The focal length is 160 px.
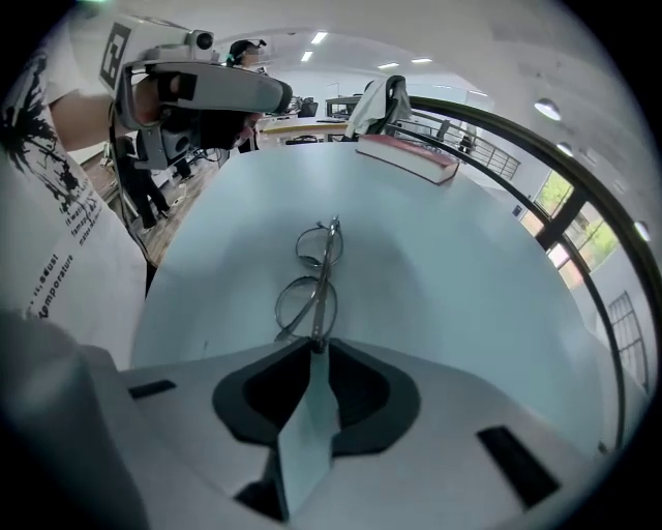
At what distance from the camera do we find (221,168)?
38.2cm

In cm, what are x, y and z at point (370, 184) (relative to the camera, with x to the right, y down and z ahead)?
(9.3, -15.7, 28.3)

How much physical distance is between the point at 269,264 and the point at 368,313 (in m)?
0.113

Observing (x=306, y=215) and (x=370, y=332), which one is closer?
(x=370, y=332)

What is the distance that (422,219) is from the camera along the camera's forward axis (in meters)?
0.217

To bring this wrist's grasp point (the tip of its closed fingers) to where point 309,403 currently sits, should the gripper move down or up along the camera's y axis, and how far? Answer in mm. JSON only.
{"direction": "down", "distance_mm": 50}

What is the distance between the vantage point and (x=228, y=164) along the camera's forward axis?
404 mm

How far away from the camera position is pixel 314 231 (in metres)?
0.197

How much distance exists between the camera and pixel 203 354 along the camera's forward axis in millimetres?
107

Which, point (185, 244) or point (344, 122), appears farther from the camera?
point (344, 122)

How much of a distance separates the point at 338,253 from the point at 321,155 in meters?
0.381

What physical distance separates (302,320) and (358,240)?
11.4 cm

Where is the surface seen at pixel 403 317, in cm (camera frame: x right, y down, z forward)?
(7.3, 4.9, 13.0)

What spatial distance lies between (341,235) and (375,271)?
0.064 meters

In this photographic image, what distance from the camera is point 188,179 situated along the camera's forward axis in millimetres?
2203

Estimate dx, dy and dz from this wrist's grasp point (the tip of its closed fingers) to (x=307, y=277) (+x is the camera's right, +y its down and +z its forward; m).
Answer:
(-0.010, -0.039, 0.049)

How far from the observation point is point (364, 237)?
0.191 metres

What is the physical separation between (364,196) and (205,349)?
30.0 centimetres

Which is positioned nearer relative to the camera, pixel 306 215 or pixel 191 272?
pixel 191 272

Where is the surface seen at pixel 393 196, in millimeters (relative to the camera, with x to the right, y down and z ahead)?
(127, -123, 257)

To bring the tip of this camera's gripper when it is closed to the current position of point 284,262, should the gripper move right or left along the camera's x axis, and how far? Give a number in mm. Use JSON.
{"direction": "left", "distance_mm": 36}

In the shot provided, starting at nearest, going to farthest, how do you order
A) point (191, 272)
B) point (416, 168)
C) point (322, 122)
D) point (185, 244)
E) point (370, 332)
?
point (370, 332) < point (191, 272) < point (185, 244) < point (416, 168) < point (322, 122)

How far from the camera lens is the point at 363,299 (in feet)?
0.464

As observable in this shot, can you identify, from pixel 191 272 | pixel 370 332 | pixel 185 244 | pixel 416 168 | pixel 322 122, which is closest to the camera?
pixel 370 332

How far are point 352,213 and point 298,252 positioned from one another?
0.104m

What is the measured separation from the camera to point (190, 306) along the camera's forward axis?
0.132m

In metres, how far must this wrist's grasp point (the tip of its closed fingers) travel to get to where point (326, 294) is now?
0.046
